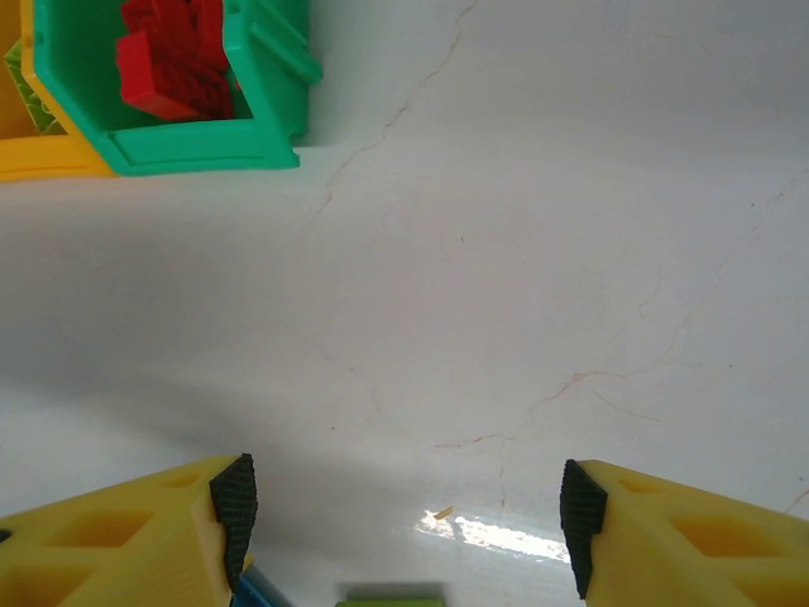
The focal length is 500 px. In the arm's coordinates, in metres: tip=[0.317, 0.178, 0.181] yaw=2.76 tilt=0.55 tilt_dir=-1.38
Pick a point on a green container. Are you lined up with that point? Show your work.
Green container: pixel (77, 32)
Going straight down, the gripper lands at: (509, 366)
Error right in the picture ≈ -0.213 m
Error up in the picture ≈ 0.172 m
Picture right, in the arm's axes = (cos(yaw), sin(yaw)) = (cos(2.76), sin(2.76)) = (-0.928, 0.372)
Picture up, in the arm's axes = (-sin(yaw), cos(yaw)) = (-0.372, -0.928)
Move = error right * picture right + error up * picture up = -0.213 * (-0.928, 0.372) + 0.172 * (-0.372, -0.928) = (0.134, -0.239) m
Target = tip + move = (0.317, 0.178) + (0.134, -0.239) = (0.451, -0.061) m
Length of the move = sqrt(0.134^2 + (-0.239)^2) = 0.274 m
Lined up (within 0.02 m)? 0.274 >= 0.02, so no
